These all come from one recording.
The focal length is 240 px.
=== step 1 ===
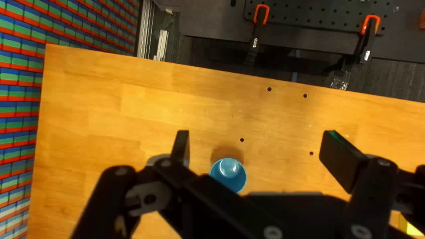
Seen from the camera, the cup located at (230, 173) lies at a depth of 22.1 inches.
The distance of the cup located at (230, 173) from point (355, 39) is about 16.1 inches.
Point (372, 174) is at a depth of 4.0 inches.
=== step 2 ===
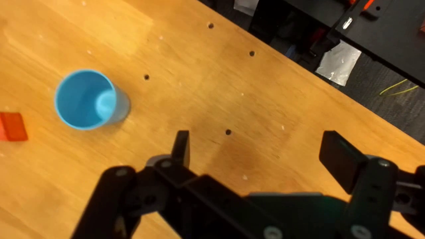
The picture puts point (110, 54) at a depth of 15.4 inches.
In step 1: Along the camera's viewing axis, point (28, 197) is 26.9 inches out.
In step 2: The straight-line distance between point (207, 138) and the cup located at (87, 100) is 7.4 inches.
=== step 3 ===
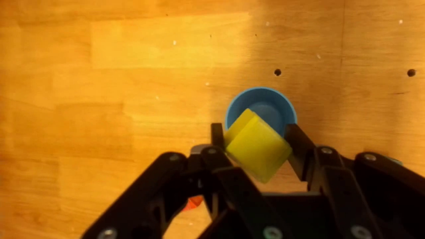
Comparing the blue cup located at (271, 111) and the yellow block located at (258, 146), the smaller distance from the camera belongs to the yellow block.
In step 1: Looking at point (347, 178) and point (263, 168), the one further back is point (263, 168).
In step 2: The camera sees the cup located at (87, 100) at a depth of 14.4 inches.
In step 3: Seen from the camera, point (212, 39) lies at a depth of 14.0 inches.
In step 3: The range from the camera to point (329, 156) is 4.7 inches.
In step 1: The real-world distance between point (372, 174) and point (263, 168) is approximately 18.2 inches.
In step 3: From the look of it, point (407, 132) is 11.5 inches from the camera.
